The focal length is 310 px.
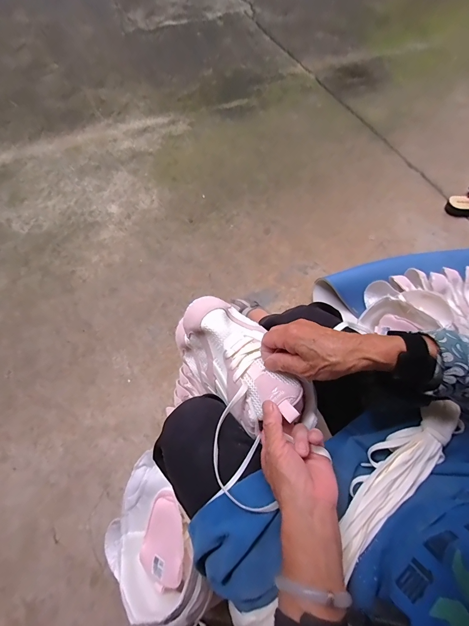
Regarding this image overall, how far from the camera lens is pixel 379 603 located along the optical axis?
0.262 meters

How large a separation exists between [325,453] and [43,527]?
728 millimetres

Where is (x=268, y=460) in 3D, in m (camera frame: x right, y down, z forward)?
(0.036, 0.154, 0.318)

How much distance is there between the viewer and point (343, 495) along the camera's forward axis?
35.7cm

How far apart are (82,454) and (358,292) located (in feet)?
2.846

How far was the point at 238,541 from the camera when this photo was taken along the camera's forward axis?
31.6cm

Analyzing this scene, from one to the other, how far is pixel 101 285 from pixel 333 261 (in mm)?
782

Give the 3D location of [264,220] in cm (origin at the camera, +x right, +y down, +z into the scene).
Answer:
(11.2, -34.7, 114.3)

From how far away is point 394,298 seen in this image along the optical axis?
0.718 meters

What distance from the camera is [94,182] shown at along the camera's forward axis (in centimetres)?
129.6

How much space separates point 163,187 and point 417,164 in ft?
3.508

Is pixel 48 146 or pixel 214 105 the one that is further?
pixel 214 105

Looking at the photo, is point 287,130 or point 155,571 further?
point 287,130

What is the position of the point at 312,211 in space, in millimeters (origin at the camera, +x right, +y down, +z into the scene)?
(294, -383, 1147)

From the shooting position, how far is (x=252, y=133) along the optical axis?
4.731 feet

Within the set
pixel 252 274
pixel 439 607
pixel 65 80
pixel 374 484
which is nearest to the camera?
pixel 439 607

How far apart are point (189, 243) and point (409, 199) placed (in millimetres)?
851

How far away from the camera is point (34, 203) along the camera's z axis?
1235mm

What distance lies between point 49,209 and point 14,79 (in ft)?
4.368

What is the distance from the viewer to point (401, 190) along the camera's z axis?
119.5 centimetres

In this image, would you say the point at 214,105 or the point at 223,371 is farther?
the point at 214,105

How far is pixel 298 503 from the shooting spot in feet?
0.925

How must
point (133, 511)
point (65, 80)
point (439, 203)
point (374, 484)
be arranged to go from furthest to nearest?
point (65, 80) → point (439, 203) → point (133, 511) → point (374, 484)
